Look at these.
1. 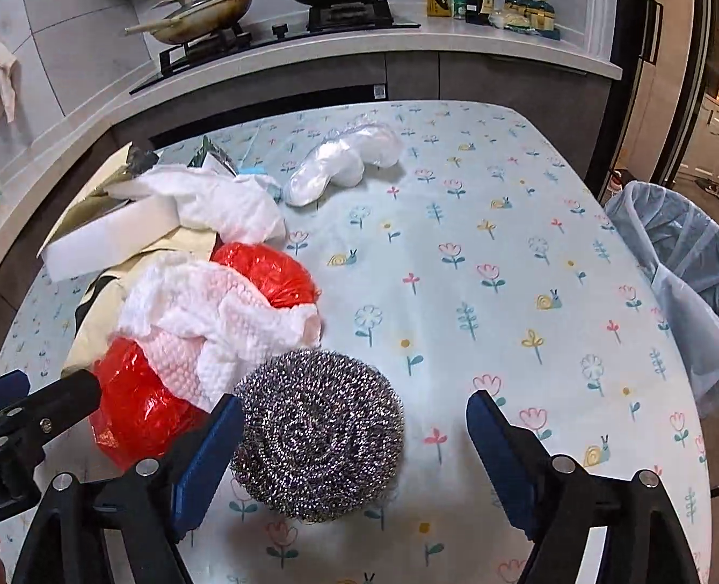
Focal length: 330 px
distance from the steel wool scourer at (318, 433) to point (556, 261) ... 0.190 m
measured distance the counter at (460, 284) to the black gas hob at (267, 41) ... 0.792 m
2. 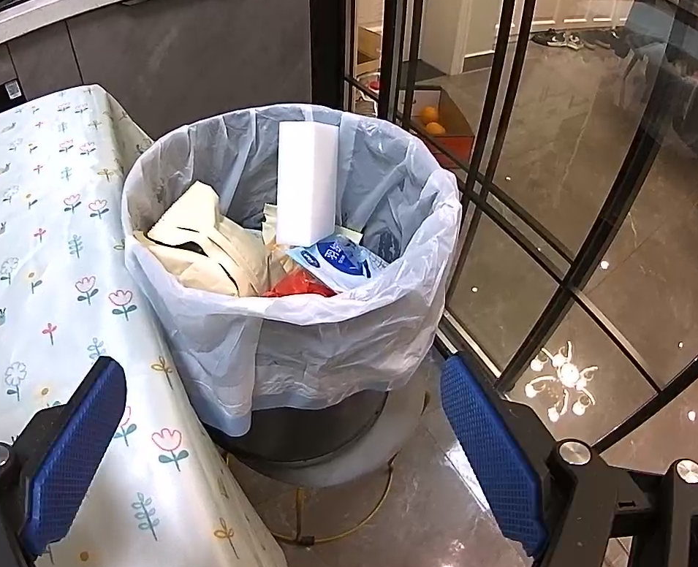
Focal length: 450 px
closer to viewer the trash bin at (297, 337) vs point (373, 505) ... the trash bin at (297, 337)
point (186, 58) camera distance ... 0.779 m
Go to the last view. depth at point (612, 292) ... 0.607 m
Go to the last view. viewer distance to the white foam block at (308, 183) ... 0.352 m
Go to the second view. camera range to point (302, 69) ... 0.962 m
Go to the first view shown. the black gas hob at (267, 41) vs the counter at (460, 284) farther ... the black gas hob
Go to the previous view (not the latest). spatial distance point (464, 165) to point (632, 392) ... 0.234 m
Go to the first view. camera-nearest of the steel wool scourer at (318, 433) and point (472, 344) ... the steel wool scourer at (318, 433)
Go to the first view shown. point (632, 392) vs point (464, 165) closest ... point (632, 392)
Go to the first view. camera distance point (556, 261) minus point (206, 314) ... 0.054 m
